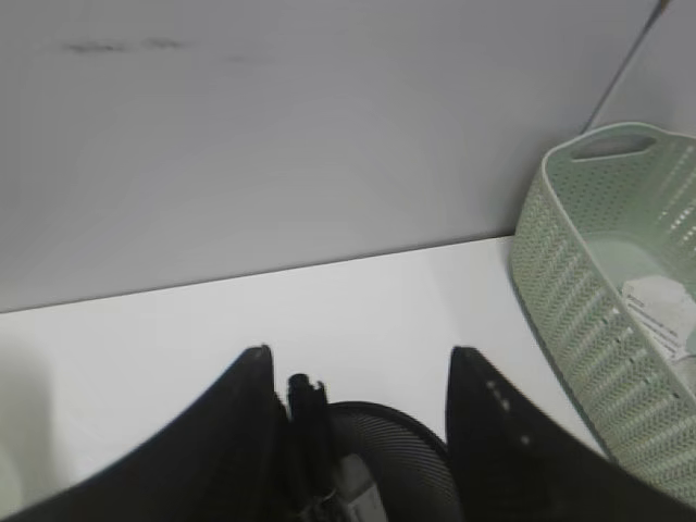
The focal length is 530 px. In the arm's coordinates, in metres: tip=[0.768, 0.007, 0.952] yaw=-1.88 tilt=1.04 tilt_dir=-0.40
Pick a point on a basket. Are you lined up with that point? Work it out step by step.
Basket: at (607, 218)
Going straight down, the gripper lands at: (320, 489)
Error right in the picture ≈ 0.209 m
Error up in the picture ≈ 0.214 m
Picture right, in the arm's axes = (cos(yaw), sin(yaw)) = (cos(-1.88), sin(-1.88)) = (-0.304, -0.953)
Picture up, in the arm's axes = (-sin(yaw), cos(yaw)) = (0.953, -0.304)
Move = error right * picture right + error up * picture up = 0.209 * (-0.304, -0.953) + 0.214 * (0.953, -0.304) = (0.140, -0.264) m
Target = tip + move = (0.768, 0.007) + (0.140, -0.264) = (0.908, -0.257) m
Length of the move = sqrt(0.140^2 + (-0.264)^2) = 0.299 m
Lined up (within 0.02 m)? 0.299 >= 0.02, so no
